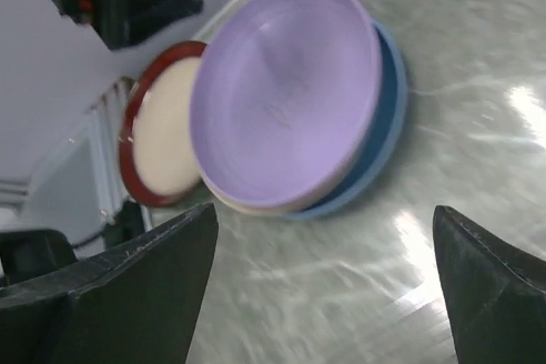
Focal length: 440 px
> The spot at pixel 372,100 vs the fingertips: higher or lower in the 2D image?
Higher
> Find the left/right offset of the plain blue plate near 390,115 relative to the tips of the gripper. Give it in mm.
Right by 45 mm
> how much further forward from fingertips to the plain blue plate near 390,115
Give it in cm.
16.5 cm
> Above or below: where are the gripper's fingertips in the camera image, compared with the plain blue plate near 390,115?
Below
